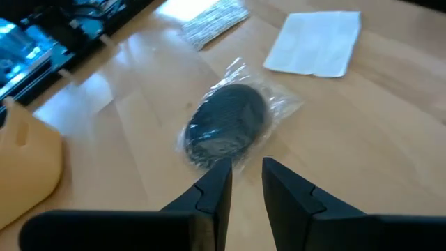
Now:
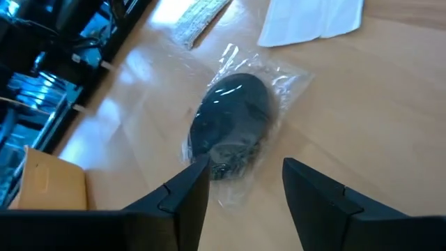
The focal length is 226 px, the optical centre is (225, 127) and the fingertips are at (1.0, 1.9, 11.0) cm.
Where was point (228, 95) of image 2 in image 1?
[230, 100]
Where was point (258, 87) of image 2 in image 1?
[257, 100]
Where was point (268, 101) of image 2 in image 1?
[263, 113]
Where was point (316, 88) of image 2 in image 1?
[303, 112]
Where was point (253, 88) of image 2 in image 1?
[252, 100]
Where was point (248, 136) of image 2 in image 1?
[243, 137]
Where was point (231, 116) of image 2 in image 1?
[230, 118]
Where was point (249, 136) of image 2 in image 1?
[243, 138]
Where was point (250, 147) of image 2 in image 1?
[243, 147]
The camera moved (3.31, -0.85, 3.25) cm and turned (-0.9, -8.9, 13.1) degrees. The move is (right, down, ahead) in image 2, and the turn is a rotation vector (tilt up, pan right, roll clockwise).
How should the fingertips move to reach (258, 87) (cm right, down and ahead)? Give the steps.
In image 1: (257, 100)
Lens distortion: small
Corrected for the turn = (257, 100) rotated by (0.9, 8.9, -13.1) degrees = (286, 85)
Disparity in x = 286 - 258 = 28 px
Pixels from centre = 286 - 225 = 61 px
Depth = (focal length · move right - pixels from centre · move ahead) / disparity = (226 · 3.31 - 61 · 3.25) / 28 = (748.06 - 198.25) / 28 = 549.81 / 28 = 19.6 cm
Right of the camera = (x - centre x) · depth / focal length = (258 - 225) · 19.6 / 226 = 2.9 cm
Down from the camera = (y - centre y) · depth / focal length = (87 - 127) · 19.6 / 226 = -3.5 cm
Offset = (right, down, depth) - fingertips = (2.9, -3.5, 19.6) - (1.0, 1.9, 11.0) = (1.9, -5.4, 8.6) cm
Between the fingers? no
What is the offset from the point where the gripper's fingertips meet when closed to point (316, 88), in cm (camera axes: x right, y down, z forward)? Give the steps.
In image 1: (303, 112)
Lens distortion: small
Corrected for the turn = (303, 112) rotated by (0.9, 8.9, -13.1) degrees = (338, 85)
Disparity in x = 338 - 316 = 22 px
Pixels from centre = 338 - 225 = 113 px
Depth = (focal length · move right - pixels from centre · move ahead) / disparity = (226 · 3.31 - 113 · 3.25) / 22 = (748.06 - 367.25) / 22 = 380.81 / 22 = 17.3 cm
Right of the camera = (x - centre x) · depth / focal length = (316 - 225) · 17.3 / 226 = 7.0 cm
Down from the camera = (y - centre y) · depth / focal length = (88 - 127) · 17.3 / 226 = -3.0 cm
Offset = (right, down, depth) - fingertips = (7.0, -3.0, 17.3) - (1.0, 1.9, 11.0) = (6.0, -4.9, 6.3) cm
Between the fingers? no
